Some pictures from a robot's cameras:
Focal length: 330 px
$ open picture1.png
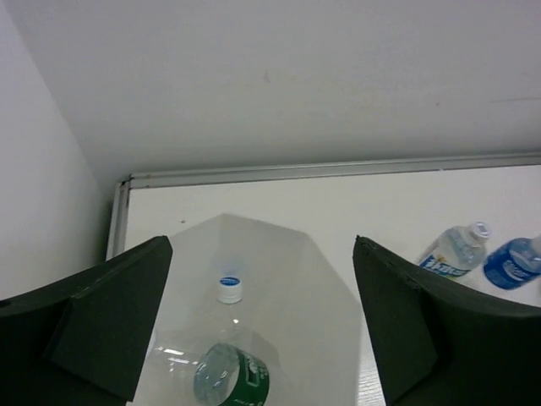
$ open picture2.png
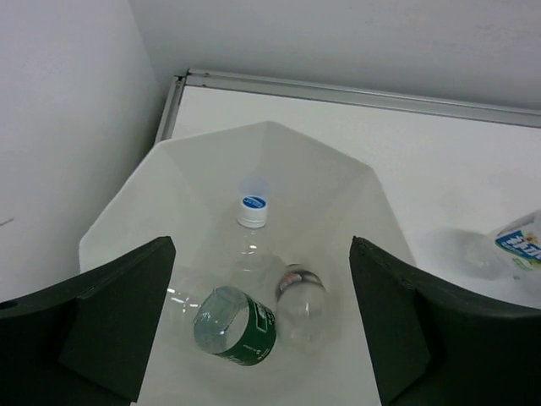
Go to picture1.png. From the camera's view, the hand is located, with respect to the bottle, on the left.
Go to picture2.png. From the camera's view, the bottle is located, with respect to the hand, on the right.
